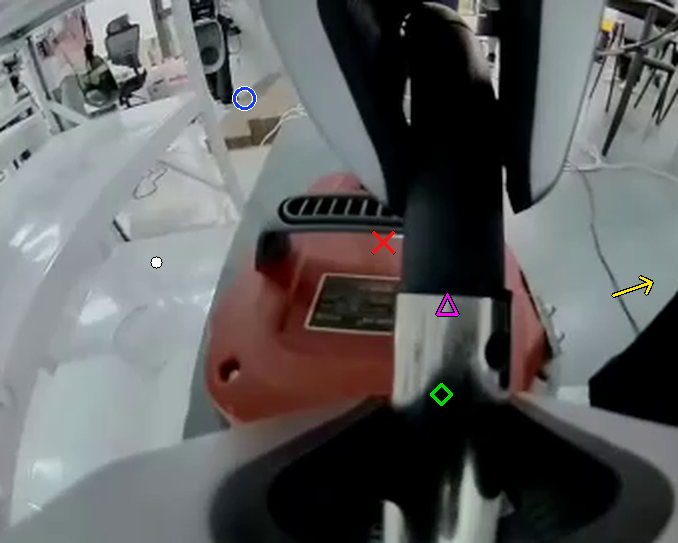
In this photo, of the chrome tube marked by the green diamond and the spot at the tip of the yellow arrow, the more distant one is the spot at the tip of the yellow arrow.
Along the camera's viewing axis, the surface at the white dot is one thousand forty-three millimetres out.
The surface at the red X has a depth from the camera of one hundred ninety-three millimetres.
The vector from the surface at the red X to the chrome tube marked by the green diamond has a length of one hundred nineteen millimetres.
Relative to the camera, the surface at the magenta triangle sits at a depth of ninety-two millimetres.
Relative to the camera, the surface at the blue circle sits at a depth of two thousand three hundred eleven millimetres.
